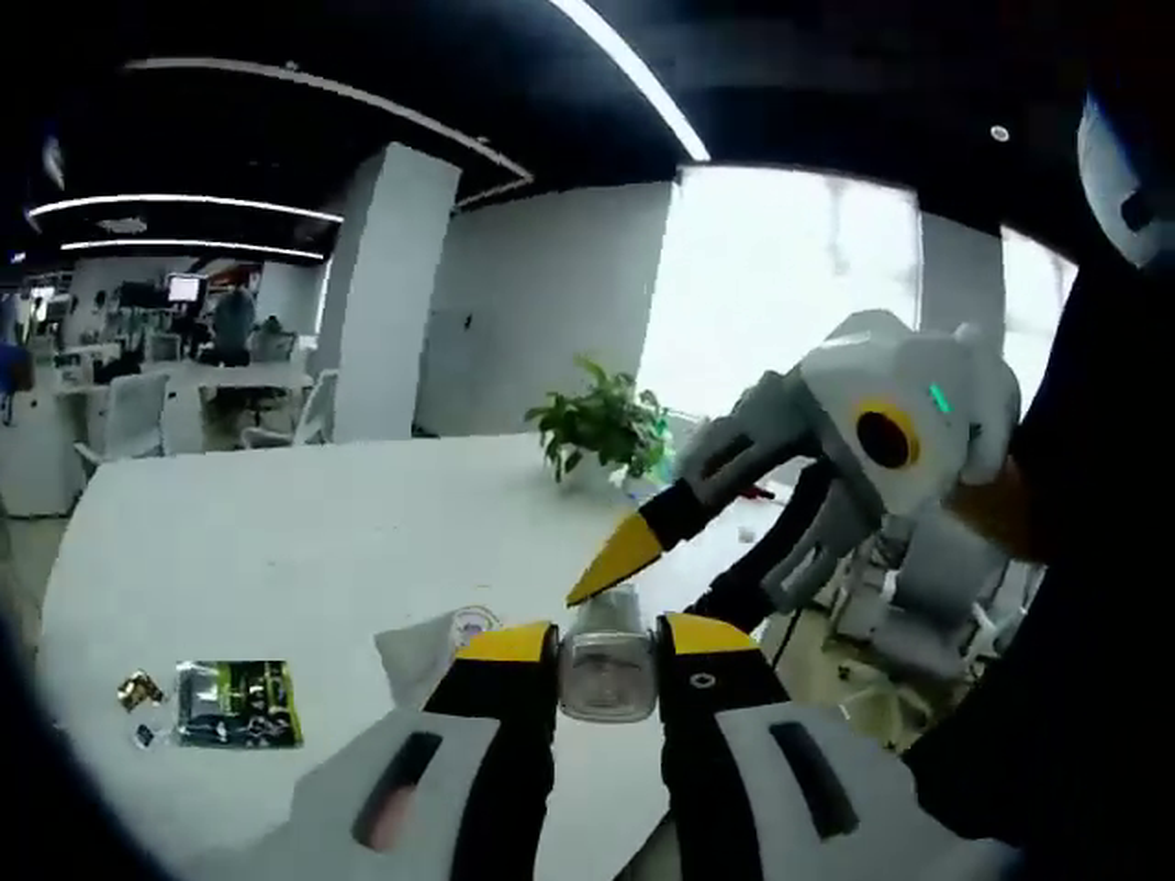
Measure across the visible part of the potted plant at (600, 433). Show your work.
True size ≈ 34.9 cm
Endpoints: (553, 391), (643, 472)
Apparent size = √((643 - 553)² + (472 - 391)²) = 121 px
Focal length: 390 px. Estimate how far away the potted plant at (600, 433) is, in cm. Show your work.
Distance = focal length × true size / apparent size = 390 × 34.9 / 121 = 112.5 cm
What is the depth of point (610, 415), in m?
1.043
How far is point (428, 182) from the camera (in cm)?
247.2
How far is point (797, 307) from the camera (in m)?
2.142
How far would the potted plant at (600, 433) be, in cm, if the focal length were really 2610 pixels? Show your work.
Distance = focal length × true size / apparent size = 2610 × 34.9 / 121 = 752.8 cm
